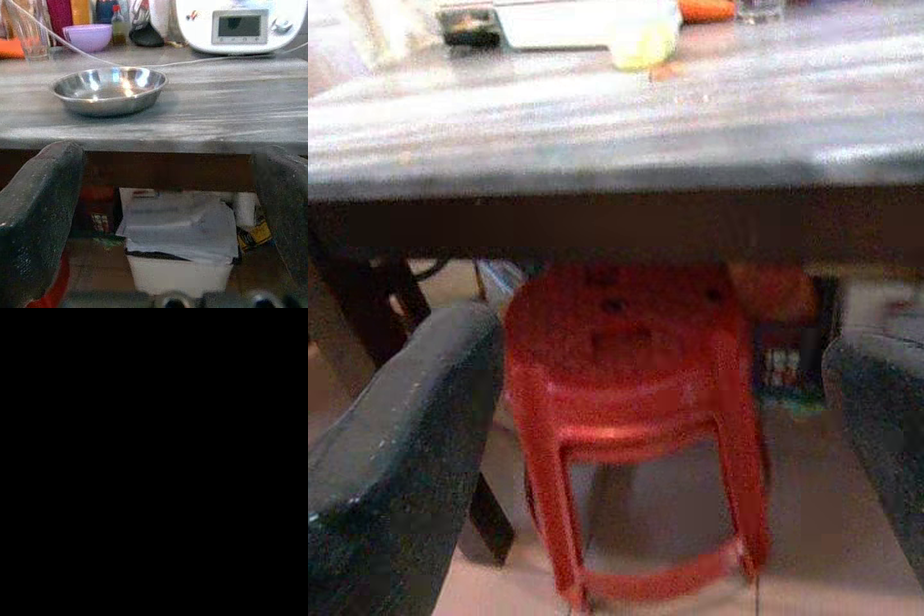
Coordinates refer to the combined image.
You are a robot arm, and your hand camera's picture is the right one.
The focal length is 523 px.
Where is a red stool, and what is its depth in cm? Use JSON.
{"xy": [637, 386], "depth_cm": 53.8}
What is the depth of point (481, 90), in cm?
49.1
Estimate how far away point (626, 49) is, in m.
0.478
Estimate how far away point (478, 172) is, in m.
0.333
